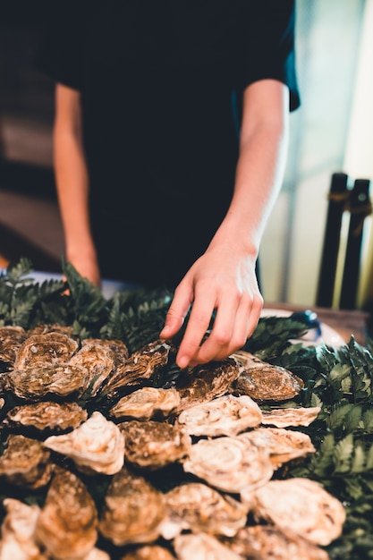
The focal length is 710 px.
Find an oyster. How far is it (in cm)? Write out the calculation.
Location: (300, 509)
Edges: (255, 492), (343, 524)
Size in pixels = sqrt((343 - 255)^2 + (524 - 492)^2) = 94 px
Actual size: about 9.5 cm
Distance from the camera = focal length * actual size / size in pixels = 710 * 9.5 / 94 = 71.8 cm
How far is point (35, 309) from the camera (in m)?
1.004
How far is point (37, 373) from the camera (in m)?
0.821
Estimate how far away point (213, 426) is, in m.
0.783
